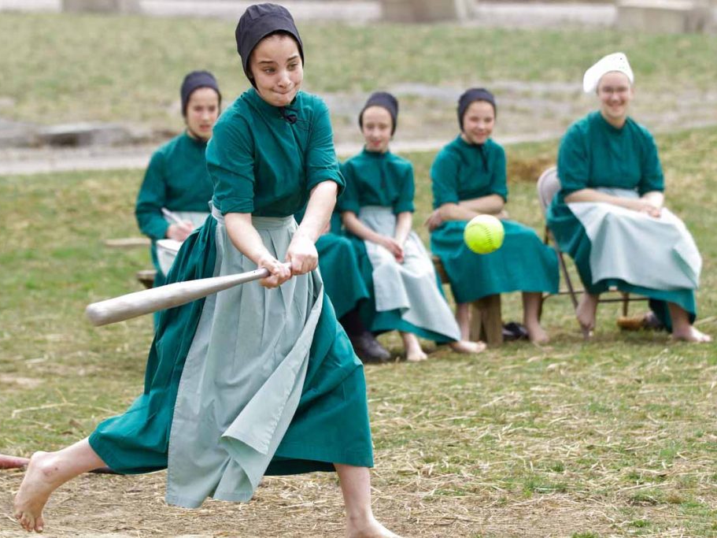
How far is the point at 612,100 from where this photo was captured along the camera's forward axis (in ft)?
53.4

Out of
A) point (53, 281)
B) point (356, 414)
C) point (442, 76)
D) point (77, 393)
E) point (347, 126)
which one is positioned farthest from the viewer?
point (442, 76)

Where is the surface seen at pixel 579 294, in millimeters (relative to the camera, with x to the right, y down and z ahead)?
(1682, 192, 19856)

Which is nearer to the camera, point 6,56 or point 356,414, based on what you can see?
point 356,414

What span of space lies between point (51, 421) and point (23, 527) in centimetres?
395

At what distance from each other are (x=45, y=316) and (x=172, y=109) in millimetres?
17430

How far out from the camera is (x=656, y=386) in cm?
1358

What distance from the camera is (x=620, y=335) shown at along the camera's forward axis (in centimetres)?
1709

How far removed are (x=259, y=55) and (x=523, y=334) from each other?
8.59 metres

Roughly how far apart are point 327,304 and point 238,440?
854mm

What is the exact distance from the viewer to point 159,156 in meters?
15.9

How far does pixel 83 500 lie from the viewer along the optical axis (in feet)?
36.2

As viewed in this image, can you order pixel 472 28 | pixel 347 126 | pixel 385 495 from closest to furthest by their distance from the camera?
1. pixel 385 495
2. pixel 347 126
3. pixel 472 28

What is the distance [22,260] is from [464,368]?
8838mm

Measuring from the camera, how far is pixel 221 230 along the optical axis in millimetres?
9200

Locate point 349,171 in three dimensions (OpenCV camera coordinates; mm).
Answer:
(-59, -612, 16375)

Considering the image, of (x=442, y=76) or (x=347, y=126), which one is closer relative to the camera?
(x=347, y=126)

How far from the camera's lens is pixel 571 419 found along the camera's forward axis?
12531 millimetres

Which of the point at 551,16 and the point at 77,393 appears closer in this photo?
the point at 77,393

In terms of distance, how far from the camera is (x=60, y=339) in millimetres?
18065

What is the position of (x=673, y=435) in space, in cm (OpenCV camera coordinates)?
(141, 75, 1169)

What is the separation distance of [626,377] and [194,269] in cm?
519

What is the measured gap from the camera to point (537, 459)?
11.3m
